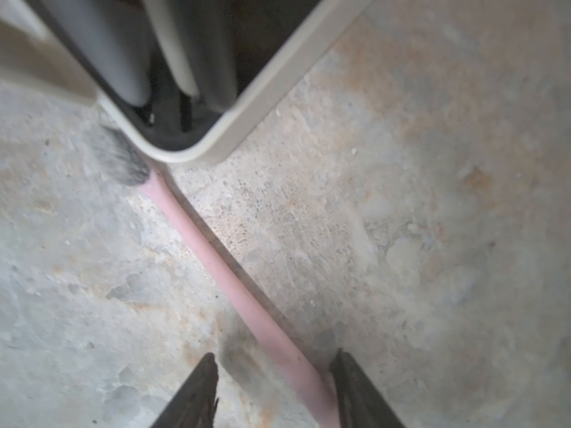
Please report the distance between the lens and point (139, 177).
[A] 0.09 m
[B] 0.05 m
[C] 0.16 m
Answer:
[A] 0.09 m
Is the gap between the camera and the toothbrush holder at pixel (259, 111) smaller than 0.04 m?
[A] No
[B] Yes
Answer:
[A] No
What's the distance from my viewpoint to point (434, 151)?
[A] 0.05 m
[B] 0.08 m
Answer:
[B] 0.08 m
Camera-to-point (275, 292) range?
[A] 0.06 m
[B] 0.09 m
[C] 0.14 m
[D] 0.04 m
Answer:
[B] 0.09 m
